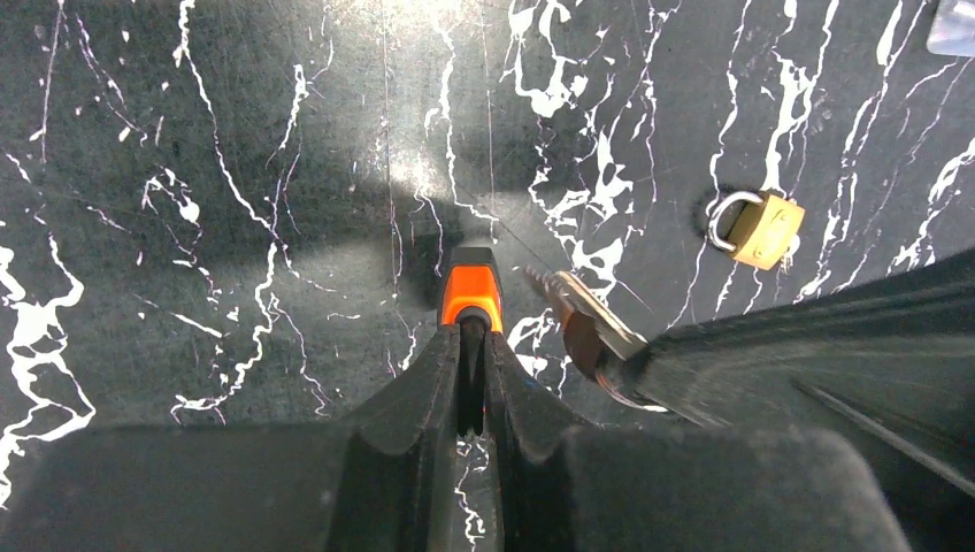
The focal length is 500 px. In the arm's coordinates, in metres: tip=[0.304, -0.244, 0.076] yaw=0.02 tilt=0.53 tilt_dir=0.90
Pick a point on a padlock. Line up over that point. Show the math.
Padlock: pixel (767, 231)
Where the gripper would land: (417, 256)
Gap right in the picture ~ 0.179 m
Gap up in the picture ~ -0.009 m (as if seen from straight overhead; perspective puts the point's pixel above the landing spot)
Picture right, in the arm's axes = (cos(yaw), sin(yaw)) = (cos(0.02), sin(0.02)) = (1.000, 0.020)
Picture up, in the arm's axes = (-sin(yaw), cos(yaw)) = (-0.020, 1.000)
Move = gap right * picture right + gap up * picture up = 0.179 * (1.000, 0.020) + (-0.009) * (-0.020, 1.000) = (0.179, -0.005) m
Goal = tip + move = (0.304, -0.244) + (0.179, -0.005) = (0.483, -0.249) m
Length of the move = sqrt(0.179**2 + (-0.005)**2) = 0.179 m
Lined up already (within 0.02 m)? 0.179 >= 0.02, so no
